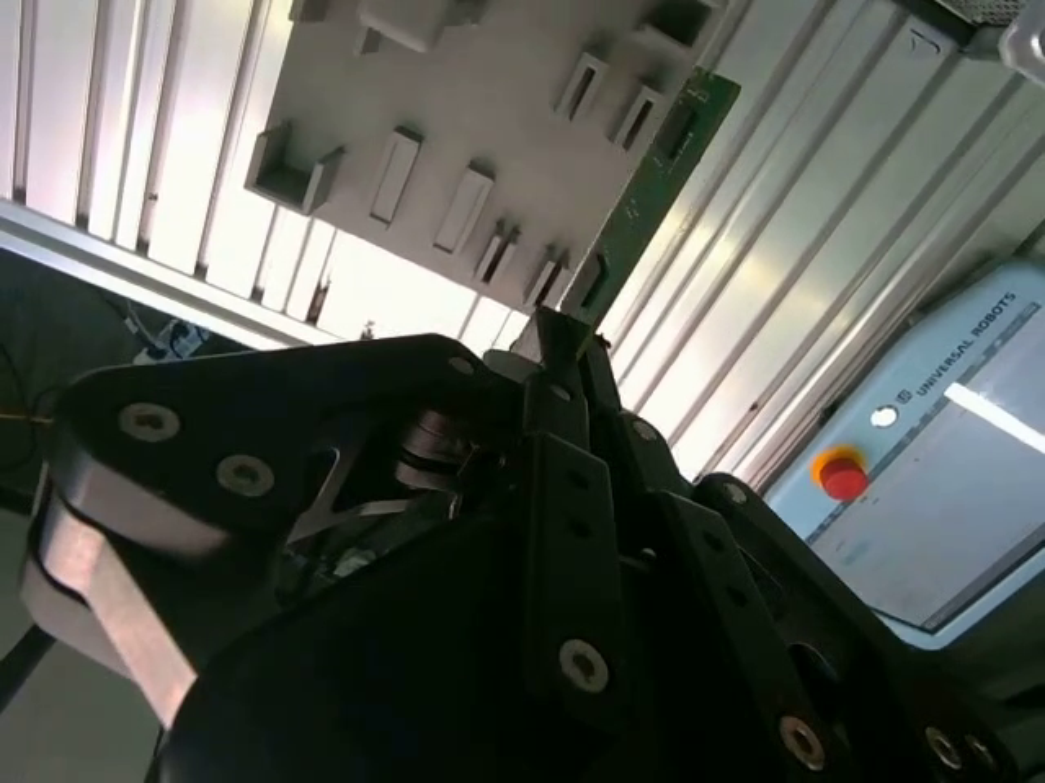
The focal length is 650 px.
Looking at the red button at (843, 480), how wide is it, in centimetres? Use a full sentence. To grasp the red button at (843, 480), the gripper must open about 3.0cm.
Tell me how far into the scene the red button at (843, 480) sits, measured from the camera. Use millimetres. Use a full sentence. The distance between the lens and the red button at (843, 480) is 440mm.
